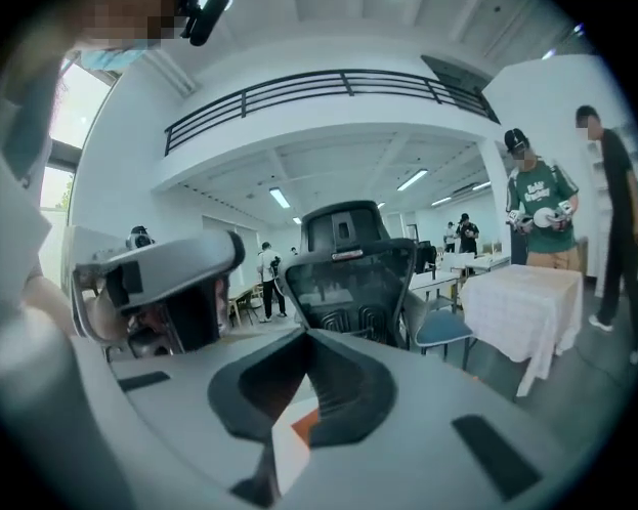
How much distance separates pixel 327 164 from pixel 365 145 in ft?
2.472

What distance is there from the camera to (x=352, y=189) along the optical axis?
4.000 m

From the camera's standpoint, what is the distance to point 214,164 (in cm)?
160.0

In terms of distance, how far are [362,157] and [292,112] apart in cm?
152.7

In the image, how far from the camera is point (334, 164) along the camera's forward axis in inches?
104.80

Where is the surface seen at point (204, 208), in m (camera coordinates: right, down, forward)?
(-2.462, -1.018, 2.797)

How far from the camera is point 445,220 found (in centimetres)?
431.0

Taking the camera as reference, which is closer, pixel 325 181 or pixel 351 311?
pixel 351 311

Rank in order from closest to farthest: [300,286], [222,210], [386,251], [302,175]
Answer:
[386,251]
[300,286]
[302,175]
[222,210]

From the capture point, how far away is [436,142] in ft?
6.606

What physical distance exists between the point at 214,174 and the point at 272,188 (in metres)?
1.059

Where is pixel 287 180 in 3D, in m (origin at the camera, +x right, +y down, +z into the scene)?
(-0.590, -1.406, 2.732)

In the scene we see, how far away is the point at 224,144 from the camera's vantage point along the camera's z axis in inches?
57.34

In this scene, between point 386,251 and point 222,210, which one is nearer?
point 386,251

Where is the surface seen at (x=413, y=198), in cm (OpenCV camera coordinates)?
(292.1, -175.4, 427.4)

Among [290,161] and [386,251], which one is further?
[290,161]

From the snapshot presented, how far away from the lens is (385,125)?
1451mm

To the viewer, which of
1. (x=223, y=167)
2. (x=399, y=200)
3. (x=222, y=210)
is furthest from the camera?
(x=399, y=200)

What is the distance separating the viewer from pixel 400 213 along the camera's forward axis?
4.412m

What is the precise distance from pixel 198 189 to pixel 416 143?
409.7 cm

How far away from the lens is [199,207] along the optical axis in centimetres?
264.5

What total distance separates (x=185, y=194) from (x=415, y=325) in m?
3.725

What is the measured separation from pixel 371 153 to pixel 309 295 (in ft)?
9.205
